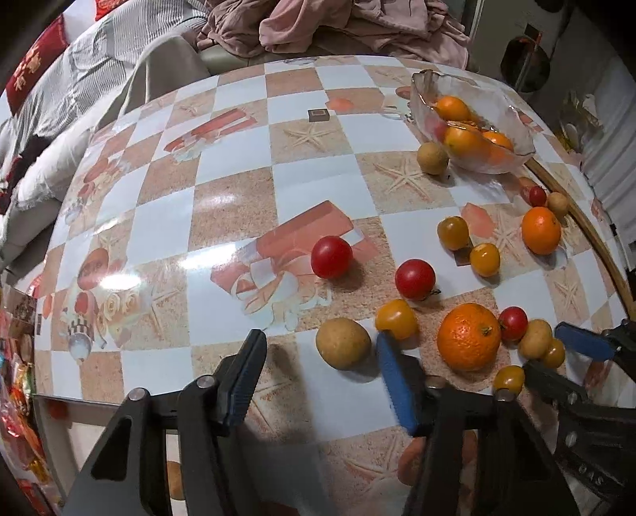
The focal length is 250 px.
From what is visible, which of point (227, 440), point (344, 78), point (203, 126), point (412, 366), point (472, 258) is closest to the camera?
point (412, 366)

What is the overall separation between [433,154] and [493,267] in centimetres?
9.2

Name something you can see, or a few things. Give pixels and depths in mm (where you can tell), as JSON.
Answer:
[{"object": "glass bowl", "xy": [513, 139]}, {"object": "orange", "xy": [468, 336], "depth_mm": 100}, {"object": "tan round fruit", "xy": [343, 348], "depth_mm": 107}]

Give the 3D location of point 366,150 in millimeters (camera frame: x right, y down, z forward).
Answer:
(37, -99, 181)

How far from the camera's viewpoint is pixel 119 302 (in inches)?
5.44

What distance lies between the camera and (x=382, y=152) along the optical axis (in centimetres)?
18.0

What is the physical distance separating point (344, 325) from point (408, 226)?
0.274 ft

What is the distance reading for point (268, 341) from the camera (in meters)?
0.129

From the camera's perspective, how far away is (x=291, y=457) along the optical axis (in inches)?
4.11

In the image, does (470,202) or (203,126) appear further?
(203,126)

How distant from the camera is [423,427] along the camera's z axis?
0.059 m

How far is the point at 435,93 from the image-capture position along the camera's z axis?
18.2 centimetres

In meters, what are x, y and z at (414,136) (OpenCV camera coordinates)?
(0.086, -0.124, 0.190)

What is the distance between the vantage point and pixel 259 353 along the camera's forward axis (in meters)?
0.104

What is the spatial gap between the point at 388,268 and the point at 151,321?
15.8 centimetres

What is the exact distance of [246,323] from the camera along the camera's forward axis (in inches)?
5.24

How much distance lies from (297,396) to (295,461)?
0.130ft

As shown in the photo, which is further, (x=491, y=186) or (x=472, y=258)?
(x=491, y=186)
